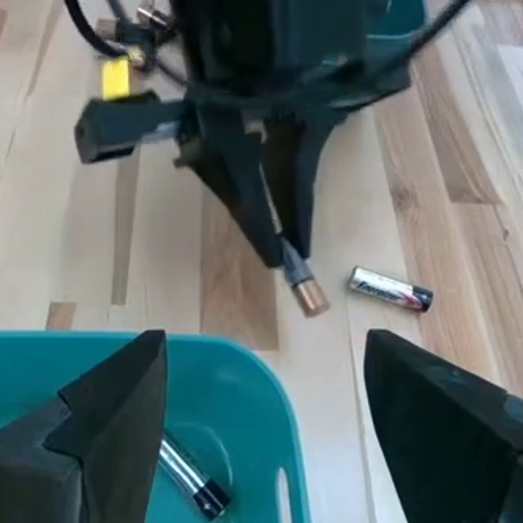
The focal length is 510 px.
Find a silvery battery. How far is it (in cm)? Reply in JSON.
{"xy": [392, 289], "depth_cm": 31.0}
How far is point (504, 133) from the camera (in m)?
0.405
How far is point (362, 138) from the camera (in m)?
0.389
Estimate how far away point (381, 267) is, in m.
0.331
